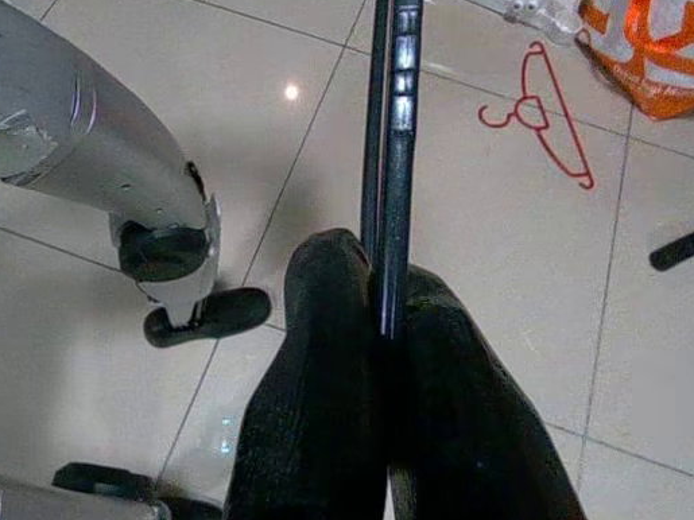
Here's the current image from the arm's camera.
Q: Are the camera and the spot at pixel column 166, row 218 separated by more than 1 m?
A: no
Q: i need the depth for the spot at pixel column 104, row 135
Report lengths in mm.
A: 359 mm
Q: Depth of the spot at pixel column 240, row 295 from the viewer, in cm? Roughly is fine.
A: 83 cm
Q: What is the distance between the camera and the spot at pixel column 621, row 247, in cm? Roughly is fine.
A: 94 cm
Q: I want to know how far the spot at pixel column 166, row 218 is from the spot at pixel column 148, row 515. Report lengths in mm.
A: 248 mm
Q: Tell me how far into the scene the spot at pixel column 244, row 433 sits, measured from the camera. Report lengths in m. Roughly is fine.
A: 0.07 m
